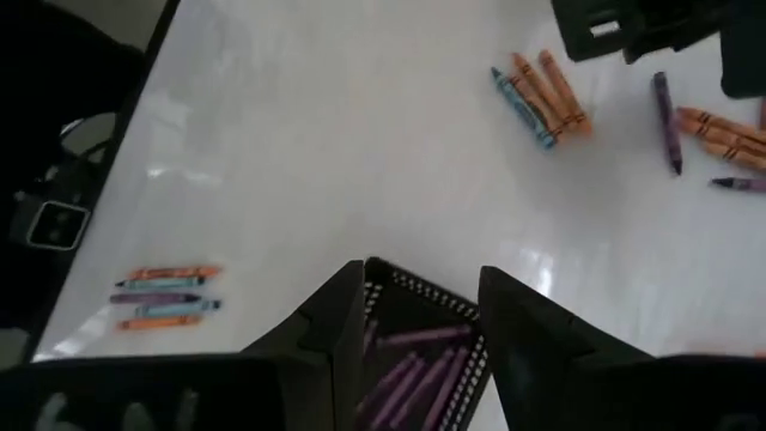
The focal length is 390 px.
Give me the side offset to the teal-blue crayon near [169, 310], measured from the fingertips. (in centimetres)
left 21.3
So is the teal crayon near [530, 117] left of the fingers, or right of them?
right
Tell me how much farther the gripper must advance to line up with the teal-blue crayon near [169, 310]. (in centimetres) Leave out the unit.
20.8
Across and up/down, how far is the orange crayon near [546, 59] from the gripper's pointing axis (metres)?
right 0.134, then up 0.066
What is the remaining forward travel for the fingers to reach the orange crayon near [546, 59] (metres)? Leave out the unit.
0.279
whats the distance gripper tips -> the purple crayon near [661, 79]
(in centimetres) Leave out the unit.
33.8
